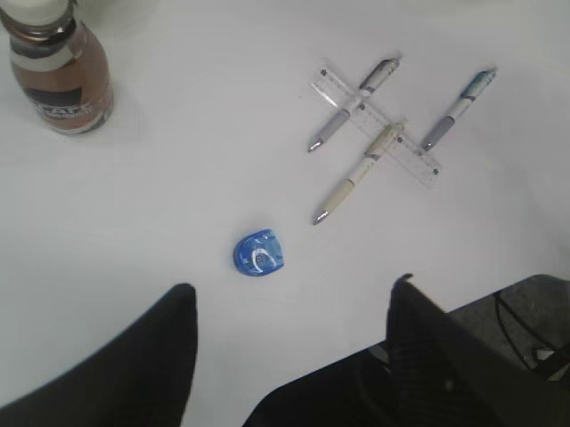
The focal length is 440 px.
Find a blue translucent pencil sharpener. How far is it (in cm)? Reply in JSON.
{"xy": [258, 255], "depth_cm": 36.4}
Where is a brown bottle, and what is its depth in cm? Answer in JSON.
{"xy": [60, 67], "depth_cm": 25.4}
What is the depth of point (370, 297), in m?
0.41
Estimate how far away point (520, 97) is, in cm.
50.3
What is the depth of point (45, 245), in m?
0.34
